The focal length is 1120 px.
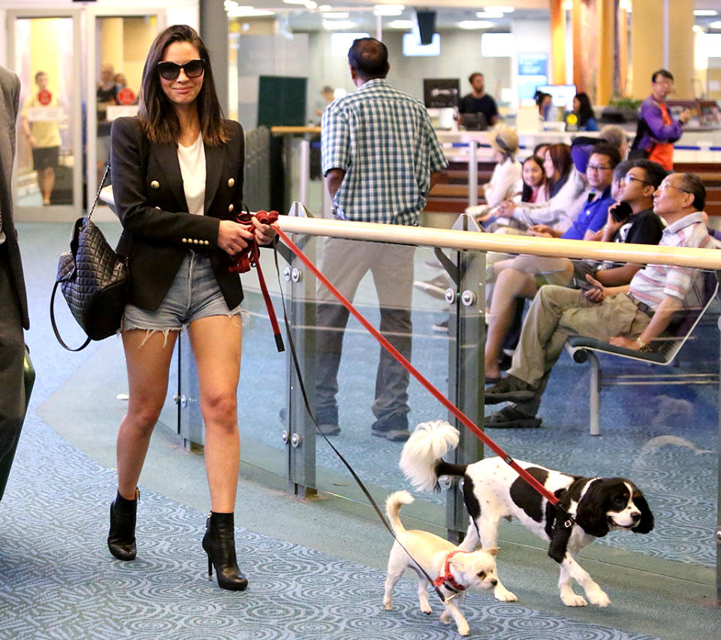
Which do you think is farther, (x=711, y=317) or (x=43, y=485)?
(x=43, y=485)

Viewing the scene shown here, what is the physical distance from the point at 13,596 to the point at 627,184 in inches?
143

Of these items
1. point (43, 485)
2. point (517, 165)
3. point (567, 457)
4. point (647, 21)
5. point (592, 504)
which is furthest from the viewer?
point (647, 21)

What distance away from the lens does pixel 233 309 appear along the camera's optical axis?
3092mm

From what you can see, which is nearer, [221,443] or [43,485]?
[221,443]

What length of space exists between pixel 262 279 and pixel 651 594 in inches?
55.4

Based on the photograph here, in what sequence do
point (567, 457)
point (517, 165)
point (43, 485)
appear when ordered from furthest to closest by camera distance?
point (517, 165) > point (43, 485) > point (567, 457)

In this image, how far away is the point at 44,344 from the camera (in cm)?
708

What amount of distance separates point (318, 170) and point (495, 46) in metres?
9.27

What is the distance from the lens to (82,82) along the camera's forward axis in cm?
1527

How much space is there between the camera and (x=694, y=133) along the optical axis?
554 inches

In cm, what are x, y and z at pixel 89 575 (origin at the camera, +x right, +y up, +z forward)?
(-77, -72, 319)

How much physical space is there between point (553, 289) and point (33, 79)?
13389 millimetres

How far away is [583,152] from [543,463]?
4110mm

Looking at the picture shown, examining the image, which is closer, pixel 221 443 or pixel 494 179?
pixel 221 443

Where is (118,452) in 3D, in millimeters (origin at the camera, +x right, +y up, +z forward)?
(-702, -384, 3256)

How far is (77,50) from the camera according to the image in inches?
598

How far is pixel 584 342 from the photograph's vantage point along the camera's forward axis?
11.2 feet

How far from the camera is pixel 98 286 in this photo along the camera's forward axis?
2.95m

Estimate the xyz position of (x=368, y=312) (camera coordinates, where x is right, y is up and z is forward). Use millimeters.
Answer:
(27, 27, 3830)

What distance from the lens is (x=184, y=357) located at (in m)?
4.81

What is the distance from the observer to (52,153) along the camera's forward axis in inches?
603

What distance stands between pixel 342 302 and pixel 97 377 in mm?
2935
